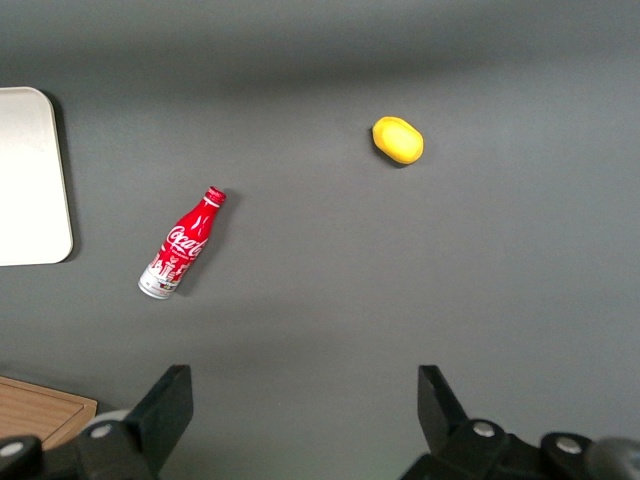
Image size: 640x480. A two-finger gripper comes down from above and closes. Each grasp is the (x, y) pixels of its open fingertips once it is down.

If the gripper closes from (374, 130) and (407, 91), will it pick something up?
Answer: No

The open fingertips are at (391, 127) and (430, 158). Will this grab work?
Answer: No

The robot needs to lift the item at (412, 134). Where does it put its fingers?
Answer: [[381, 160], [410, 121]]

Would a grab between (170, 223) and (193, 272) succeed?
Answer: Yes

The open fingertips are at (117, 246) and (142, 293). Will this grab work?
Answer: No

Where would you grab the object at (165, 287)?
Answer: [[167, 228], [206, 254]]

